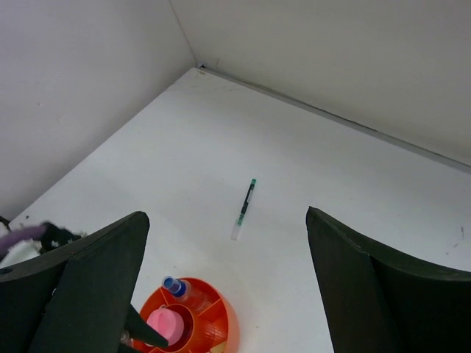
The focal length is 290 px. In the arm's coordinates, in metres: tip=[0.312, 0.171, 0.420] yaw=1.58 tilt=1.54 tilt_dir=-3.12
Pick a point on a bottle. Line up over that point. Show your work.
Bottle: at (190, 297)
Going straight down, the gripper lands at: (288, 342)
Gap right in the picture ≈ -0.131 m
Gap up in the picture ≈ 0.049 m
Picture right, in the arm's axes = (cos(yaw), sin(yaw)) = (cos(1.58), sin(1.58)) = (-0.009, 1.000)
Picture up, in the arm's axes = (-sin(yaw), cos(yaw)) = (-1.000, -0.009)
Move = gap right · picture right + gap up · picture up = -0.131 · (-0.009, 1.000) + 0.049 · (-1.000, -0.009) = (-0.048, -0.131) m
Target = tip + move = (0.312, 0.171) + (-0.048, -0.131) = (0.264, 0.040) m
Distance to move = √((-0.048)² + (-0.131)²) = 0.140 m
Already lined up (within 0.02 m)? 0.140 ≥ 0.02, so no
